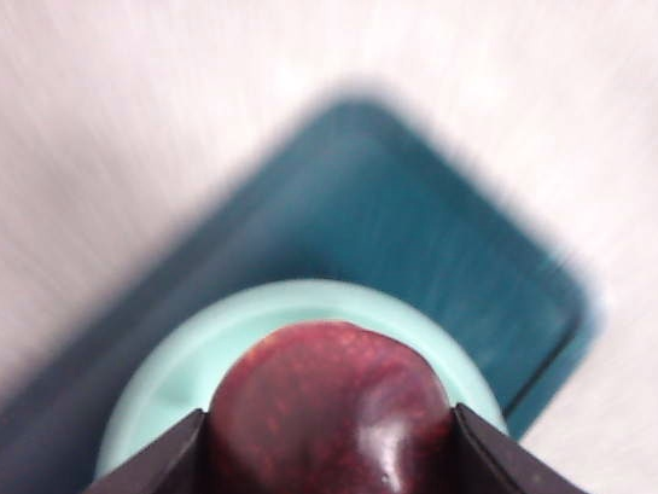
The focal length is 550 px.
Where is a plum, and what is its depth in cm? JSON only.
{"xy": [330, 483], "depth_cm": 9.2}
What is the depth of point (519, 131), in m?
0.28
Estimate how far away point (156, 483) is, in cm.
9.0
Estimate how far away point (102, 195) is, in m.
0.24
